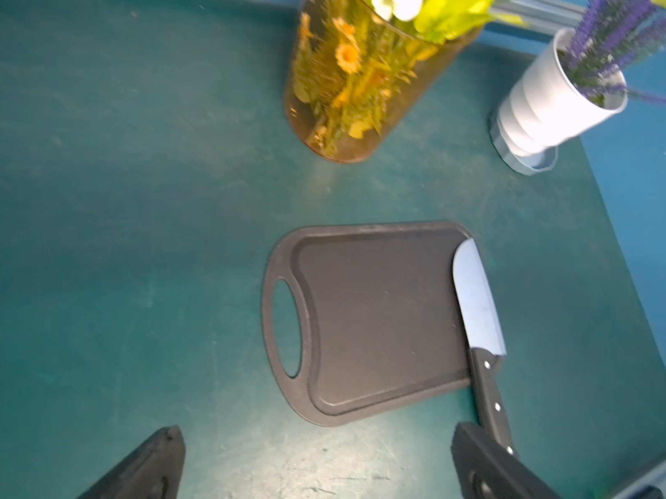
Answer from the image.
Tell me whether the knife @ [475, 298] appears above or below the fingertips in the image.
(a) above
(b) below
(a)
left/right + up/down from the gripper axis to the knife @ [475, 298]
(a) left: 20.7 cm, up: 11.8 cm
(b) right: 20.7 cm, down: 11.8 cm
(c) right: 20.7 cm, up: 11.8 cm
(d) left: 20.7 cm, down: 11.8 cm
(b)
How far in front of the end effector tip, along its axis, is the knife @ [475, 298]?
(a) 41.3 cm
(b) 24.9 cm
(b)
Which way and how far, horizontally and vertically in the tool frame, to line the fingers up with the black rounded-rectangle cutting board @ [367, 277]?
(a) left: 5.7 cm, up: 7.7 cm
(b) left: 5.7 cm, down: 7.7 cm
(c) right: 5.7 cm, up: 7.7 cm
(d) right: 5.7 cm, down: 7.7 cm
(d)
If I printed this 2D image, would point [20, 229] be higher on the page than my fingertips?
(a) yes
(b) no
(a)
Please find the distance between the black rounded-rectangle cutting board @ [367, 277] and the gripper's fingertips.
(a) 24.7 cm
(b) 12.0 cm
(a)
